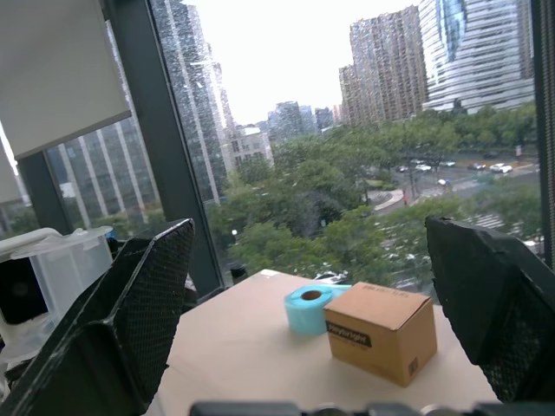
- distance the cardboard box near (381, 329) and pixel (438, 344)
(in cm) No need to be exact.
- Just about 10 cm.
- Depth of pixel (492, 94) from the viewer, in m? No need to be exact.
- 0.74 m, roughly.
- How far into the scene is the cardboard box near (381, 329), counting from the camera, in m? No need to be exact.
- Roughly 0.42 m from the viewpoint.
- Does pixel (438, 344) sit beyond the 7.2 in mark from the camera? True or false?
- true
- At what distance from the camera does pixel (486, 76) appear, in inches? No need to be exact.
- About 29 in.
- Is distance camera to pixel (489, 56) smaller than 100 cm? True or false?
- true
